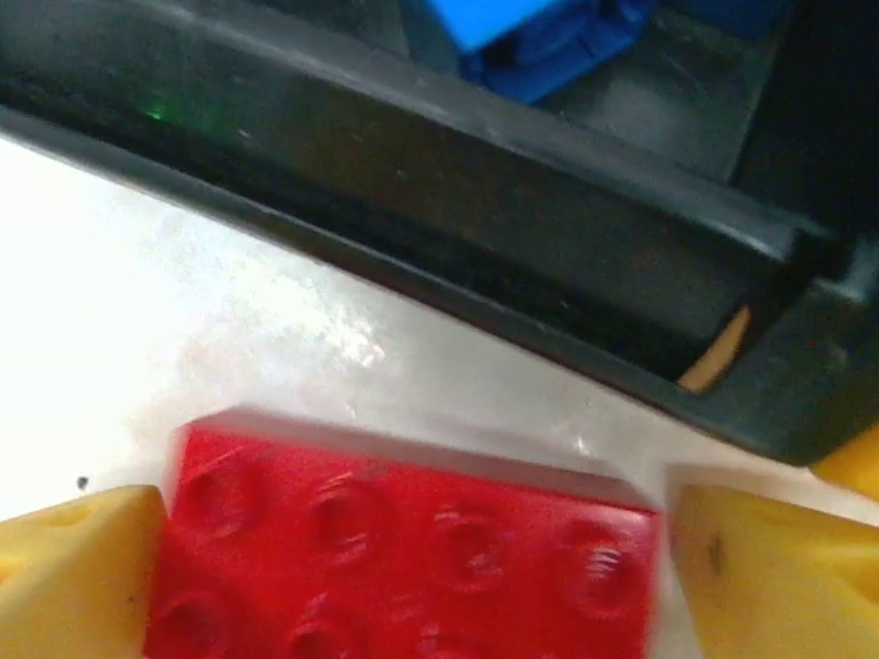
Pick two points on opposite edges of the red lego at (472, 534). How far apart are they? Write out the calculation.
Physical size ≈ 6.3 cm
Endpoints: (165, 534), (658, 534)
Apparent size = 658 - 165 = 493 px
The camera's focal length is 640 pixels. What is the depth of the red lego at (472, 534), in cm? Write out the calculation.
Distance from the camera = focal length × physical size / apparent size = 640 × 6.3 / 493 = 8.2 cm
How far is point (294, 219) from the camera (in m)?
0.07
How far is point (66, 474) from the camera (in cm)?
10.3
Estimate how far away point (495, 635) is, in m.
0.08
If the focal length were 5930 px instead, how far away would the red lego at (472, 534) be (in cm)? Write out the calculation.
Distance from the camera = focal length × physical size / apparent size = 5930 × 6.3 / 493 = 75.8 cm
